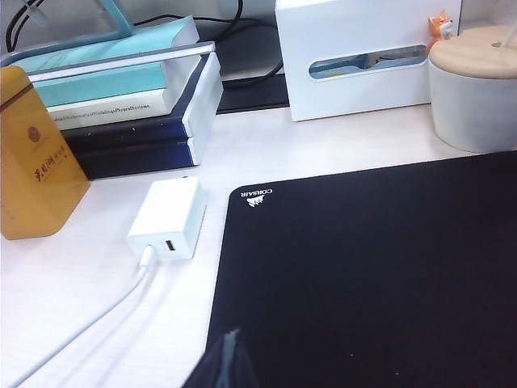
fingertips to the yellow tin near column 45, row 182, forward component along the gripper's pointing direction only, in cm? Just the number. 22.6
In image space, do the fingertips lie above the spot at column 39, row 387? yes
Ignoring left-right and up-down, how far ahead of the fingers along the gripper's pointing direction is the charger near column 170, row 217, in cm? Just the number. 17.1
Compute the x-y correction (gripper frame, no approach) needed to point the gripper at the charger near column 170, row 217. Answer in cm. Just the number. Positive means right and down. -6.7, 8.5
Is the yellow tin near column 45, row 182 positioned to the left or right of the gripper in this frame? left
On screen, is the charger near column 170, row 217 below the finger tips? no
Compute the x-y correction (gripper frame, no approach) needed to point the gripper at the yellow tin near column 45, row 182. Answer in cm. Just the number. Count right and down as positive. -19.5, 8.7
